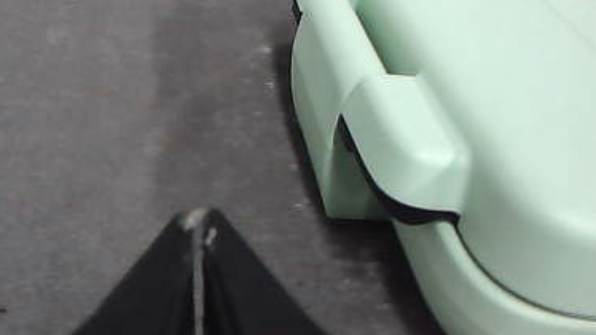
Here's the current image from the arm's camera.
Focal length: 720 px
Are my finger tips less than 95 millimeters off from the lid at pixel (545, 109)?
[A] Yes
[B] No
B
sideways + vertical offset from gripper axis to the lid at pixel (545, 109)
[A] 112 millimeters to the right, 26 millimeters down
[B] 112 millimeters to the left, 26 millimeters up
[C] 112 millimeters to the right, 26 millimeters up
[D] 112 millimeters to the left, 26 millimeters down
A
